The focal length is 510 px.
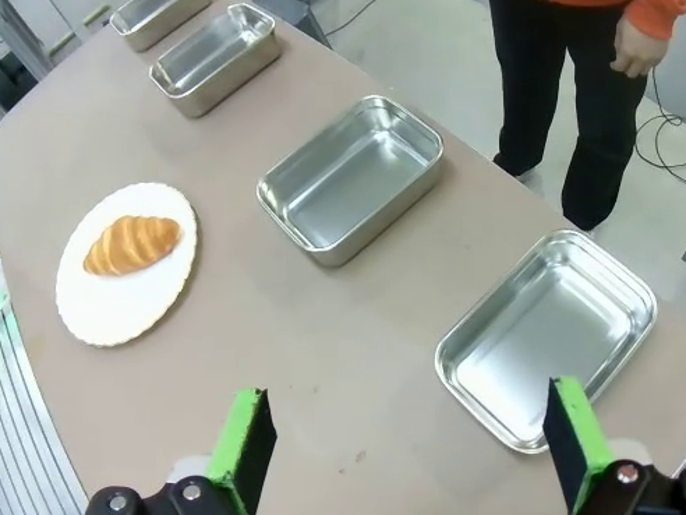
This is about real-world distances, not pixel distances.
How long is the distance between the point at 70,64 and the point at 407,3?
1697mm

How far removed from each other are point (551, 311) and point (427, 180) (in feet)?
0.606

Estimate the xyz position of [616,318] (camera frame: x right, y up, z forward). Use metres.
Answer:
(0.261, -0.059, 0.430)

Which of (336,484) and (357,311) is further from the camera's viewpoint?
(357,311)

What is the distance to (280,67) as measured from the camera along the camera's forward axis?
692 mm

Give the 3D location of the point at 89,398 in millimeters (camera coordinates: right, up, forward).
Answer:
(-306, -167, 537)

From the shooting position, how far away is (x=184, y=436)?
1.604ft

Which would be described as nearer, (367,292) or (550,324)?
(550,324)

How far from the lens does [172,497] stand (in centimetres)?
10.2

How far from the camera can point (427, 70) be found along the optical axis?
74.55 inches

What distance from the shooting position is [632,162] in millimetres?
1464

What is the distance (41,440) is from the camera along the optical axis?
27.36 inches

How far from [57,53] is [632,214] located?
313.2 cm

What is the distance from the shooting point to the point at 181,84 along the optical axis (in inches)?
28.85

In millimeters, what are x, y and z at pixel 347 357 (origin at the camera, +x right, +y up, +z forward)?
(4, -98, 484)

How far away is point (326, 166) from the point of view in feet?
1.903

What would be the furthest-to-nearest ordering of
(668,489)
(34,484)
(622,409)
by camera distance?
(34,484), (622,409), (668,489)

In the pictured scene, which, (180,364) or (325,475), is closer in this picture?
(325,475)

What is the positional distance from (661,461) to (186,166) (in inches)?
25.67

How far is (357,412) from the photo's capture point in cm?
45.8

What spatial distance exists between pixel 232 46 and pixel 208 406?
547mm

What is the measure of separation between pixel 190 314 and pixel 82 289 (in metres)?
0.177

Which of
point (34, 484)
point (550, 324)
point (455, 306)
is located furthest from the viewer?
point (34, 484)
